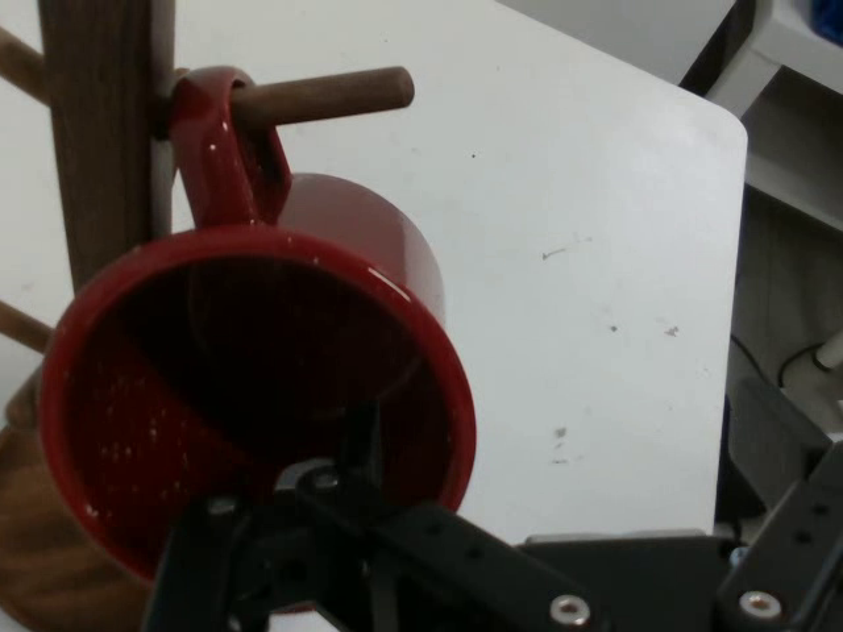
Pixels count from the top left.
| object length the wooden peg | 4.2 cm |
